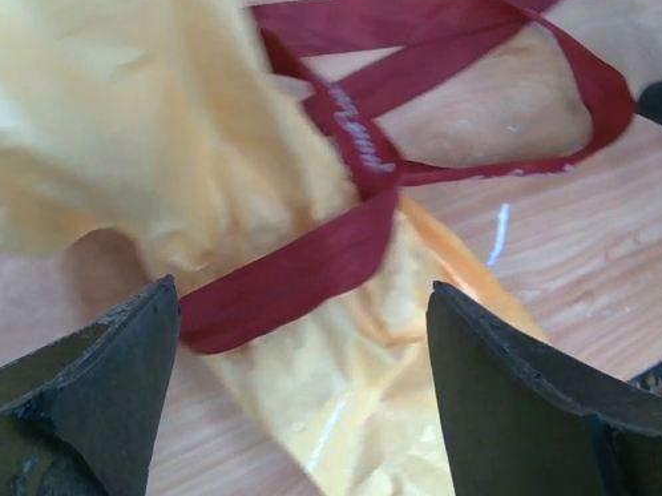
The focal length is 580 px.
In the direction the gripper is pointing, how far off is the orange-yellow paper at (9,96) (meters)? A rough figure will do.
About 0.02 meters
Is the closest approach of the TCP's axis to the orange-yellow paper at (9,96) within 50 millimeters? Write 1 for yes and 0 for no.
0
